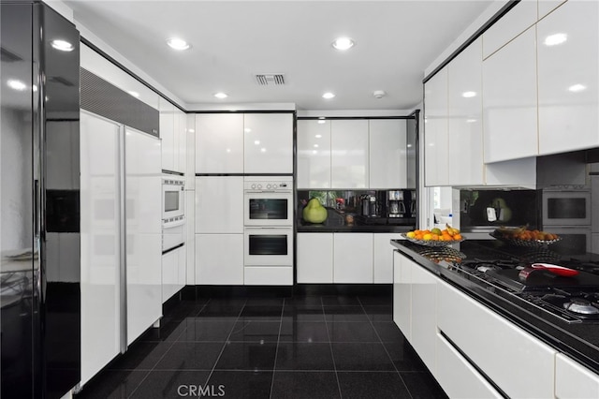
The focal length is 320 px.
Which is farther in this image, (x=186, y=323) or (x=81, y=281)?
(x=186, y=323)

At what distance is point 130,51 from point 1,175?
145 centimetres

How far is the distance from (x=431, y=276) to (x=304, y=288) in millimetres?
2415

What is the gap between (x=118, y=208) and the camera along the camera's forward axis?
2.25 meters

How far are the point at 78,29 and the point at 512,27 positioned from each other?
2.54 m

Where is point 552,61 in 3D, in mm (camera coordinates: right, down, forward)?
(1110, -605, 1393)

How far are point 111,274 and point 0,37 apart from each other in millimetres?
1449

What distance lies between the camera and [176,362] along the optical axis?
97.4 inches

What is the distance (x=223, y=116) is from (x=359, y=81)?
180 centimetres

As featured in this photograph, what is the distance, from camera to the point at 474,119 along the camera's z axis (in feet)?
6.79

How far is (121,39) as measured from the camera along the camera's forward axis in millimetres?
2328

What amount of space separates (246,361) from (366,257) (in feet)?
7.00

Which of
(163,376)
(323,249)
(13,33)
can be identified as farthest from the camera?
(323,249)

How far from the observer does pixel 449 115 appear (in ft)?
7.85

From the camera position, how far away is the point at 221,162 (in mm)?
4035

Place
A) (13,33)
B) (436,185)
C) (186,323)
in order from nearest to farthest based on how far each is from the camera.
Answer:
(13,33), (436,185), (186,323)

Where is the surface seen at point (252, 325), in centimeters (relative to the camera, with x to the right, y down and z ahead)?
(-47, 126, 319)

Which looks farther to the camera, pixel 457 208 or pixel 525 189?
pixel 457 208

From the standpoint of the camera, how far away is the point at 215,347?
2.73 m

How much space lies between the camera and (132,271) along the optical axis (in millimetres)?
2404

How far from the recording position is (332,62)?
273 cm

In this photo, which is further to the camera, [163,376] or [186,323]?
[186,323]

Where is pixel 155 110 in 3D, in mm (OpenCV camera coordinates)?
(-1436, -893, 3174)
